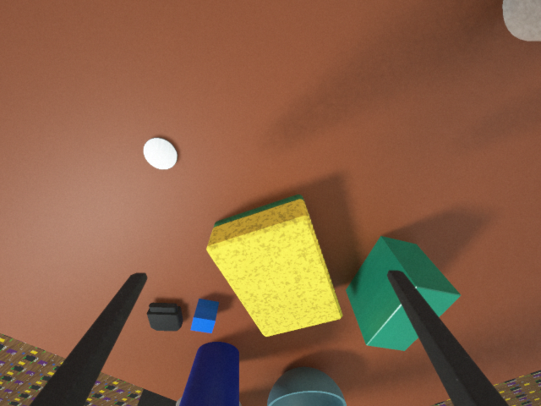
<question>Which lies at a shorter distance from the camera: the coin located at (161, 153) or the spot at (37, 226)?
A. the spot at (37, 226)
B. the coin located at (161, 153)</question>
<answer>B</answer>
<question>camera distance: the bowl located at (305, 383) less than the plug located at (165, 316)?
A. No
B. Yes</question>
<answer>A</answer>
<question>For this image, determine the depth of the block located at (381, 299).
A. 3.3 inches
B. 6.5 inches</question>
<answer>B</answer>
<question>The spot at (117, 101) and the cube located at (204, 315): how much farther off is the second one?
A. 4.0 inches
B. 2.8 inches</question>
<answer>B</answer>
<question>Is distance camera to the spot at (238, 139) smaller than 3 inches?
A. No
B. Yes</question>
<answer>A</answer>
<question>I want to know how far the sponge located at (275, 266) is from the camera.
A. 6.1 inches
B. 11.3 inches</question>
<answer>A</answer>
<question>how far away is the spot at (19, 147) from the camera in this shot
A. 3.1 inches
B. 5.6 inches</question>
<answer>B</answer>
